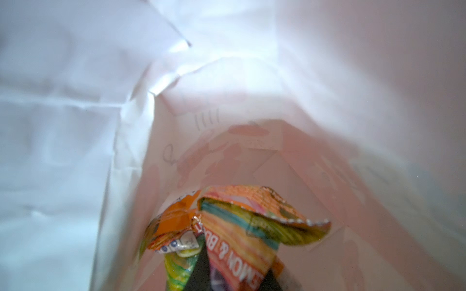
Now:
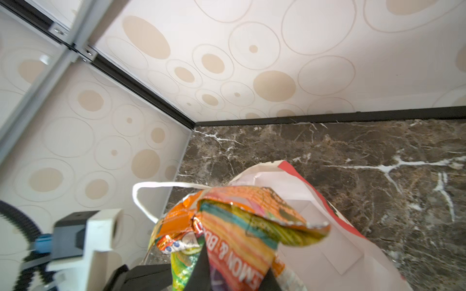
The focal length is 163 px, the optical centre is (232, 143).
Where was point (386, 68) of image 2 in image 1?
out of view
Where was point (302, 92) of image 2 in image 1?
out of view
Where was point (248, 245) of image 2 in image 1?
moved
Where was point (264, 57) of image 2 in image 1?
out of view
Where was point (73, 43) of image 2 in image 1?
out of view
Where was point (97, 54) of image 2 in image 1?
out of view
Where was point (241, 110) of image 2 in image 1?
out of view
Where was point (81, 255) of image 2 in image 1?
moved
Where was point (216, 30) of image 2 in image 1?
out of view
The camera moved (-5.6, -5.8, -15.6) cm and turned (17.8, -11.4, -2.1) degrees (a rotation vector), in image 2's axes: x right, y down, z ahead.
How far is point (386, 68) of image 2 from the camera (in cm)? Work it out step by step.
In image 1: out of view, so can't triangulate
Estimated depth ≈ 28.3 cm
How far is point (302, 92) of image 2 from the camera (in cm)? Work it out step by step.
In image 1: out of view, so can't triangulate
Estimated depth ≈ 39.4 cm
